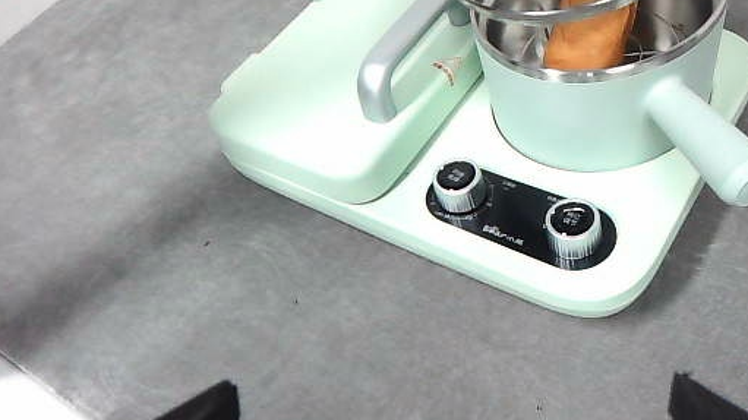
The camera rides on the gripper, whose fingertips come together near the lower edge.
Input: From fingertips to the orange-brown potato at (590, 43), what's the distance in millimeters? No need to be exact.
Output: 327 millimeters
